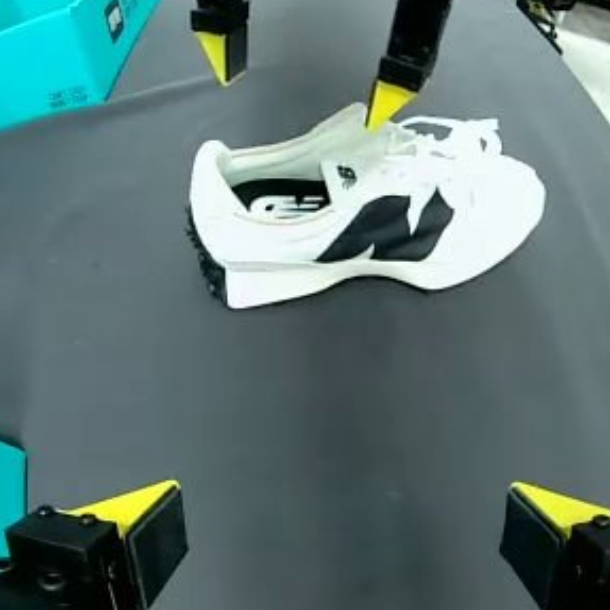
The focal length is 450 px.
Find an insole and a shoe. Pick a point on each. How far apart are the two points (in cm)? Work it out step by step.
Insole: at (273, 198), depth ≈ 32.1 cm
Shoe: at (330, 209), depth ≈ 28.0 cm
Gap in the image plane ≈ 4.8 cm
Depth gap = 32.1 - 28.0 = 4.1 cm
Total distance = sqrt(gap in the image plane^2 + depth gap^2) = sqrt(4.8^2 + 4.1^2) = 6.3 cm
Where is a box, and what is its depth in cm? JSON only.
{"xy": [41, 45], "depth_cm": 33.3}
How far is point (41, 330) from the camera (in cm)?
30.8
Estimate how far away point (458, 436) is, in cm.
30.3
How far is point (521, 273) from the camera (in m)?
0.371
